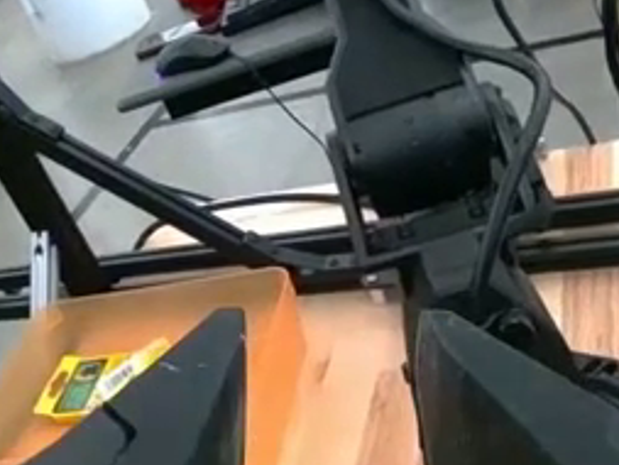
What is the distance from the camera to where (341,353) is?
640mm

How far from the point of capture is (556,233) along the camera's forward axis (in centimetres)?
65.9

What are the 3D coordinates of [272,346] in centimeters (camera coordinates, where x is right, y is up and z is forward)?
(-2.8, -8.4, 58.9)

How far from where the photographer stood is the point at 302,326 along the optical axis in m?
0.684

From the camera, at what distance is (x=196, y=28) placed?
1.233m

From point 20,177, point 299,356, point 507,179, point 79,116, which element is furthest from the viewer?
point 79,116

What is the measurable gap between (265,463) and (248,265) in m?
0.205

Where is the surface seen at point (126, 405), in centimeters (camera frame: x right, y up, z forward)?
(-1.8, -1.6, 7.5)

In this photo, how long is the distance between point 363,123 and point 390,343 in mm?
324

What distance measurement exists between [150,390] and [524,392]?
0.120 ft

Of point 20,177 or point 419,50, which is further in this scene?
point 20,177

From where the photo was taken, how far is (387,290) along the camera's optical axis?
0.679 meters

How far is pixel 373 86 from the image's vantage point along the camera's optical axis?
343 mm

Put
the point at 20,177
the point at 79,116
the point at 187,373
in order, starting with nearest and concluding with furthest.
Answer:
the point at 187,373 < the point at 20,177 < the point at 79,116

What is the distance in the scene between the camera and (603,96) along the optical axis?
7.923 feet

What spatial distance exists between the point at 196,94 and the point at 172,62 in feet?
0.208

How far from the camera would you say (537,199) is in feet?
1.101

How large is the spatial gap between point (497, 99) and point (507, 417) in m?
0.285

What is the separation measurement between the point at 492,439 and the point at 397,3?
0.292m

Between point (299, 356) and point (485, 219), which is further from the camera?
point (299, 356)

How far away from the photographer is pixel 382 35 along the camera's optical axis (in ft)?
1.137

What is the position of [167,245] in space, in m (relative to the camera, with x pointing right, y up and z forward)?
(-0.155, -0.014, 0.852)

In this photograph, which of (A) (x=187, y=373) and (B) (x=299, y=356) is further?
(B) (x=299, y=356)
